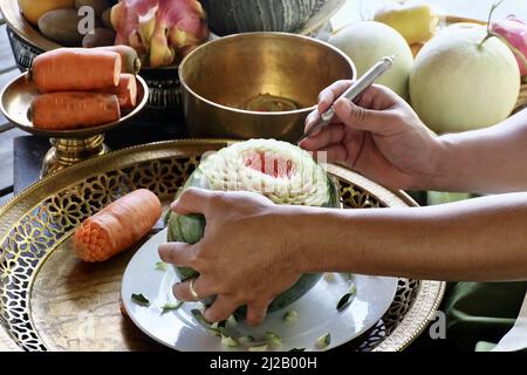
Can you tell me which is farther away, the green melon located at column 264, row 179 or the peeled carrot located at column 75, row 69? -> peeled carrot
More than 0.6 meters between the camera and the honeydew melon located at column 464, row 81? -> Yep
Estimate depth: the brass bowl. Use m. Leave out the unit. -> 1.53
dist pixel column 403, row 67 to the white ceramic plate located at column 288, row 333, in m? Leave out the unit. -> 0.51
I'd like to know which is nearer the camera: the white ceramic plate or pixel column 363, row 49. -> white ceramic plate
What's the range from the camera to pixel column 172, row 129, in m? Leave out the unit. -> 1.53
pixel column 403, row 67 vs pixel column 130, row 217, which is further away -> pixel column 403, row 67
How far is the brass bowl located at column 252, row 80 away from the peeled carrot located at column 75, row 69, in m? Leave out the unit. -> 0.26
